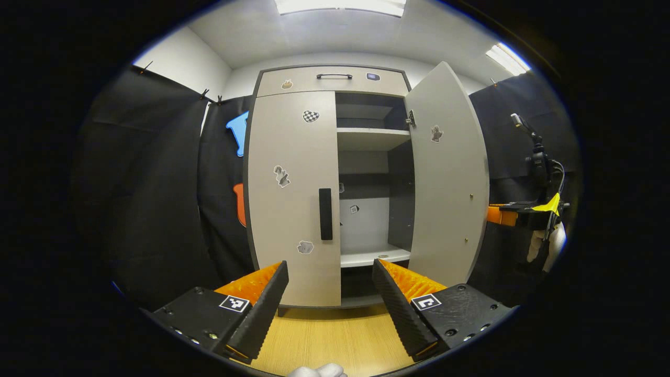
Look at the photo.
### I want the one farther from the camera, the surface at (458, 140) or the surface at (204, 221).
the surface at (204, 221)

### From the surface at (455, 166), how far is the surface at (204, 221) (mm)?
1233 mm

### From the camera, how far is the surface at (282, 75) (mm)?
423 mm

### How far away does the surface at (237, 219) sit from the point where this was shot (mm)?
863 mm

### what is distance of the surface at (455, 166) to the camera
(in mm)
290 mm

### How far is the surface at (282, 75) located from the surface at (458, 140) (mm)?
569 mm

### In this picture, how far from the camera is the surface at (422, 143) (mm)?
405 mm

